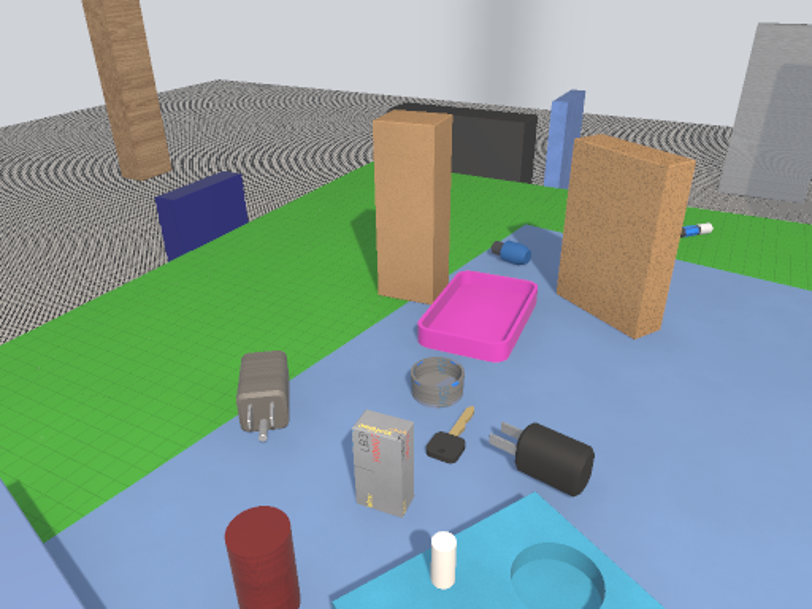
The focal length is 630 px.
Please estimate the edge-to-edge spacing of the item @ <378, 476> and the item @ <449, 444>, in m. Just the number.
0.03

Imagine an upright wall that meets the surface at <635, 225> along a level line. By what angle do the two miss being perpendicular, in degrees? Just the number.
90

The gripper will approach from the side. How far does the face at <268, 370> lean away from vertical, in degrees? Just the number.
90

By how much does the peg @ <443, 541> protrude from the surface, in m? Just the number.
0.02

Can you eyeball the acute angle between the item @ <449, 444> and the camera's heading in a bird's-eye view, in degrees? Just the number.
28

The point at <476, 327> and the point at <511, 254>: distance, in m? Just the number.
0.12

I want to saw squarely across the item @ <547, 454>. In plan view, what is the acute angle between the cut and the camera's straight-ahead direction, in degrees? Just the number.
38

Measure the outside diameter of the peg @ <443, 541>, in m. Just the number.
0.01

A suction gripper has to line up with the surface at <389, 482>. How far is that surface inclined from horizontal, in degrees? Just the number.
90

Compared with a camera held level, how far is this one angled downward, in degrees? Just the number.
29

